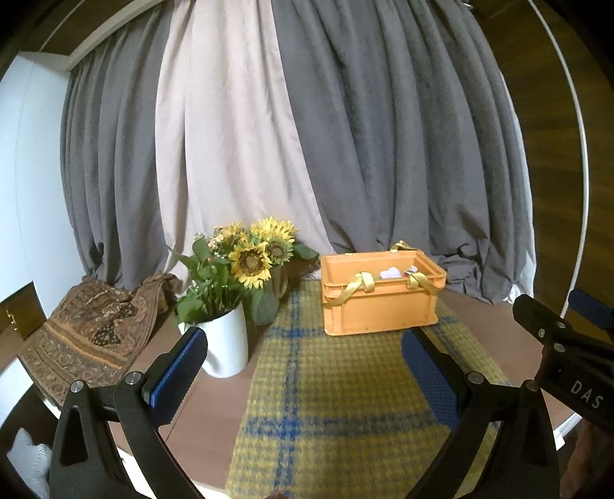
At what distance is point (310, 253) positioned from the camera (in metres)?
0.68

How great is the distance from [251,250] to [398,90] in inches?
22.85

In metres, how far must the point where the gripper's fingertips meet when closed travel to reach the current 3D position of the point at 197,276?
0.30

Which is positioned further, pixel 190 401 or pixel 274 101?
pixel 274 101

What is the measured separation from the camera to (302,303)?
69.0 cm

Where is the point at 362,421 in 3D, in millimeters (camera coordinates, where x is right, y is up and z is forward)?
(94, -259, 310)

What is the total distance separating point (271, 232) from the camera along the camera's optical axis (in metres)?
0.59

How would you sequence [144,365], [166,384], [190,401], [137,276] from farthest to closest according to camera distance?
[137,276]
[144,365]
[190,401]
[166,384]

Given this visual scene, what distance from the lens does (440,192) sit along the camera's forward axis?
61.4 centimetres

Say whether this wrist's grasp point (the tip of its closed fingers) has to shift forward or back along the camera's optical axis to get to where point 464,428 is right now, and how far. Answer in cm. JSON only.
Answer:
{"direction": "back", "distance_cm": 8.8}

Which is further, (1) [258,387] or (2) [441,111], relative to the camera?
(2) [441,111]

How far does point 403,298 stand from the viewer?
500 millimetres

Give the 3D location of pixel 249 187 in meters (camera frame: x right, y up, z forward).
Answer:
(-0.160, 0.214, 0.653)

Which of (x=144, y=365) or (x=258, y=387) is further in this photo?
(x=144, y=365)

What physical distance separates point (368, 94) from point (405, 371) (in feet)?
2.23

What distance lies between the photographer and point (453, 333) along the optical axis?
474 millimetres

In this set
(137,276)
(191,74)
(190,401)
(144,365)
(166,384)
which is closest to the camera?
(166,384)

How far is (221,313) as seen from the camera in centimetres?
42.5

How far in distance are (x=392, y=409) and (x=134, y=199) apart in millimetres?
913

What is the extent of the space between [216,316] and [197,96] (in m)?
0.61

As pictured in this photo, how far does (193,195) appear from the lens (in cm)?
64.1

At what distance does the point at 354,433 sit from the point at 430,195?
68.7 cm

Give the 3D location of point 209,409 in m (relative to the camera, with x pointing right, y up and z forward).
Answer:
(-0.175, -0.275, 0.349)

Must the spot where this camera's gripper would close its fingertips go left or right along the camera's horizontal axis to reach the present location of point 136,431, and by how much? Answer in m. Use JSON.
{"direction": "left", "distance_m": 0.047}

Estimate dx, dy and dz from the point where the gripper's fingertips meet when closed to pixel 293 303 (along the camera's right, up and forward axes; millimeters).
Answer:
(-31, -90, 553)

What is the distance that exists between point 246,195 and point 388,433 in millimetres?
667

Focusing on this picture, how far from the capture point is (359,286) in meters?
0.48
